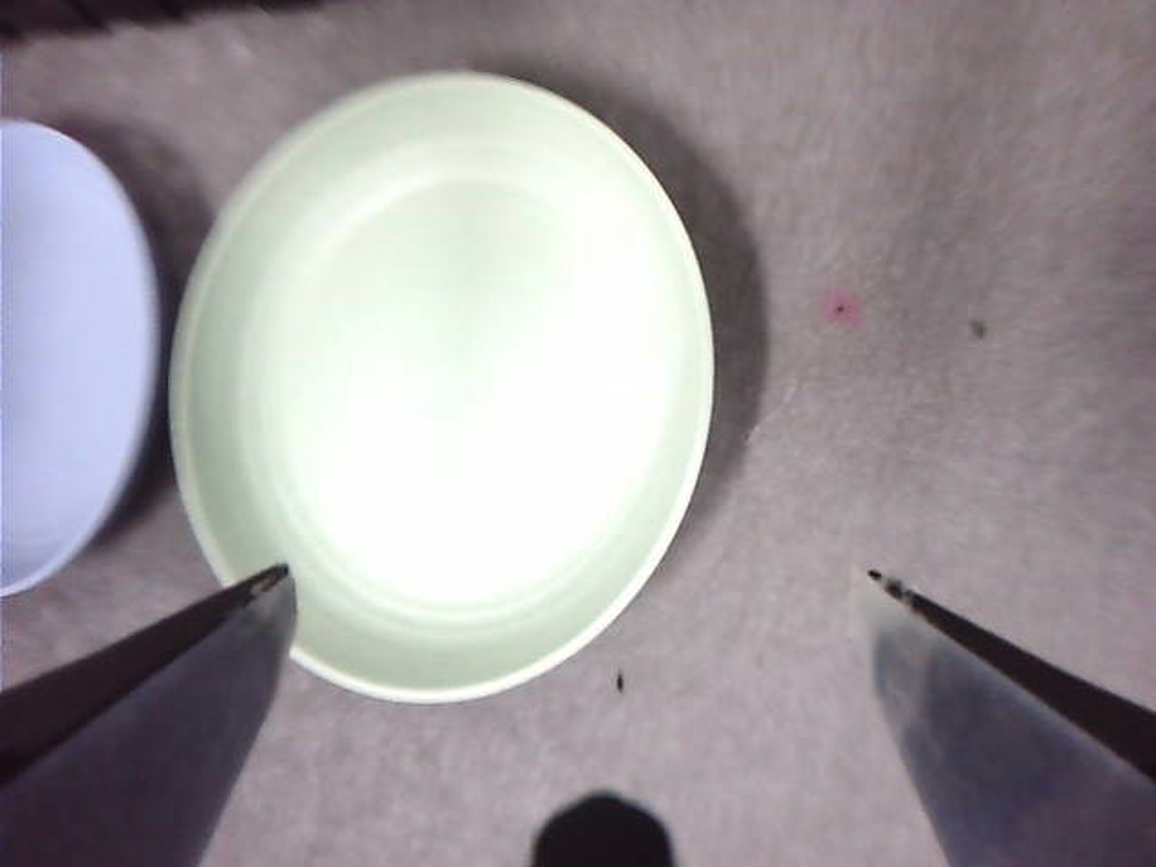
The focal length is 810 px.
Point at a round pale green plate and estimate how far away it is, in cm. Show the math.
Pixel: (445, 380)
Edges: (442, 73), (442, 701)
Apparent size = 701 - 73 = 628 px
Physical size ≈ 19.9 cm
Depth = focal length · physical size / apparent size = 810 · 19.9 / 628 = 25.7 cm
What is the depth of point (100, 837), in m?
0.083
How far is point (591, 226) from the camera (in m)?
0.265
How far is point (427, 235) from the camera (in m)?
0.290
